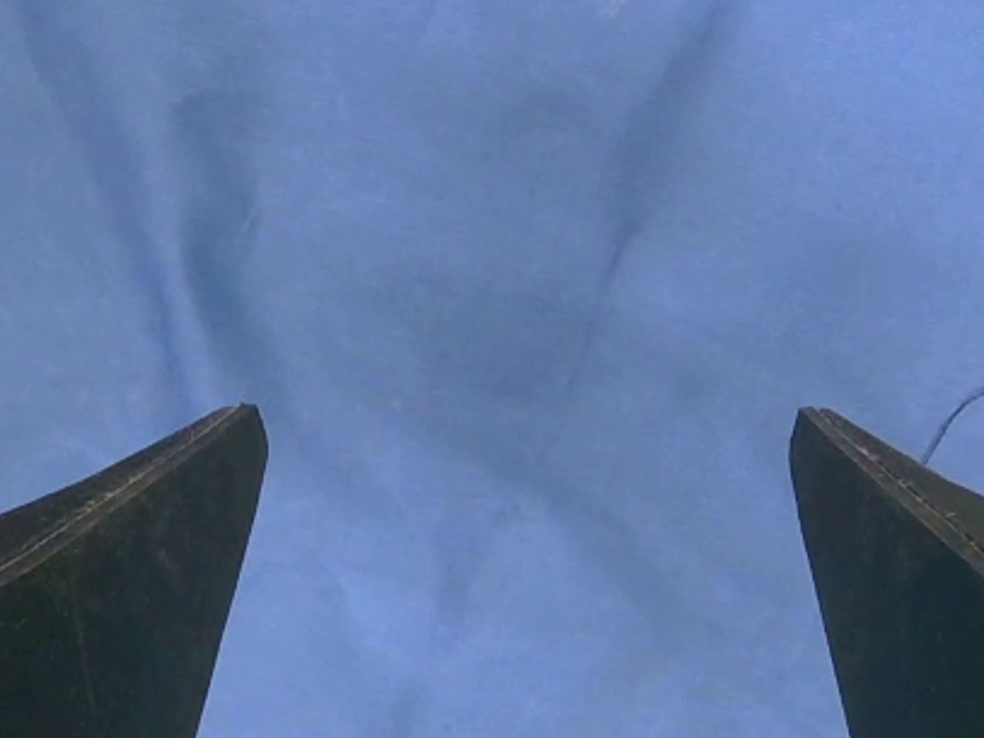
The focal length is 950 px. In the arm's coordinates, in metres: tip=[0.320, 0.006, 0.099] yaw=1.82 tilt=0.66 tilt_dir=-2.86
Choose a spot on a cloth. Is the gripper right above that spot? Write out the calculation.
Cloth: pixel (535, 107)
Spot straight below the gripper: (548, 315)
Gap right in the image ≈ -0.002 m
Gap up in the image ≈ 0.049 m
Image right, in the arm's axes = (cos(yaw), sin(yaw)) = (cos(1.82), sin(1.82)) = (-0.247, 0.969)
Image up, in the arm's axes = (-sin(yaw), cos(yaw)) = (-0.969, -0.247)
Move = gap right × image right + gap up × image up = -0.002 × (-0.247, 0.969) + 0.049 × (-0.969, -0.247) = (-0.047, -0.014) m
Goal = tip + move = (0.320, 0.006) + (-0.047, -0.014) = (0.273, -0.008) m
Distance to move = √((-0.047)² + (-0.014)²) = 0.049 m
Lined up (within 0.02 m)? 0.049 ≥ 0.02, so no
